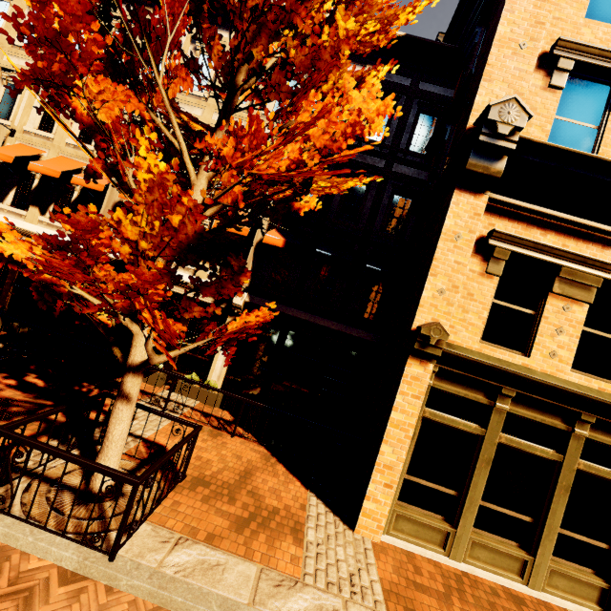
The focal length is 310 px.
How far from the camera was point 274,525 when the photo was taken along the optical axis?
5.34 metres

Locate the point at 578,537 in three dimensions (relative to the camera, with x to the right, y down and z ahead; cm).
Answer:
(520, 442, 583)

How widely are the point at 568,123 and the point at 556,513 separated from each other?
771 centimetres

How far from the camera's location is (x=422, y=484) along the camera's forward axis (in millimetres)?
6105

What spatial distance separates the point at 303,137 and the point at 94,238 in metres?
2.85

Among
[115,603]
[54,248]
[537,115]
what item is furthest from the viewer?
[537,115]

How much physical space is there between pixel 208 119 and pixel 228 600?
41.4 ft

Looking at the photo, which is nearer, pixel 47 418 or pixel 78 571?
pixel 78 571

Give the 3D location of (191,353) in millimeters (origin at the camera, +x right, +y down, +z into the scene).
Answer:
(-3942, 1666, 10555)

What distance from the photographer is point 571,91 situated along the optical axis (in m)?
6.32

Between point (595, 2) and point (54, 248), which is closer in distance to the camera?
point (54, 248)

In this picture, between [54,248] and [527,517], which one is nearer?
[54,248]

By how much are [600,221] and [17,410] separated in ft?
41.0

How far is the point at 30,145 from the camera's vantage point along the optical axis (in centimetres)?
1117

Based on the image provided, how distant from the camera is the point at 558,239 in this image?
6.16 m

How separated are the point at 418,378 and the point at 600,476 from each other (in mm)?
3968

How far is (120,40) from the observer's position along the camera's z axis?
4.71m

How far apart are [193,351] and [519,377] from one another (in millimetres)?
9265

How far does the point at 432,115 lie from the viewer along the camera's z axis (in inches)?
415

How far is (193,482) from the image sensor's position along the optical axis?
19.0 feet

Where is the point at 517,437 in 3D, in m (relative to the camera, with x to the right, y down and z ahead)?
(4.16, 2.59, 5.98)

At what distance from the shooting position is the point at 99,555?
3.80 meters

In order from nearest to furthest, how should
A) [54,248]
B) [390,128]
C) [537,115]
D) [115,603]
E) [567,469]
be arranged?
[54,248] → [115,603] → [567,469] → [537,115] → [390,128]
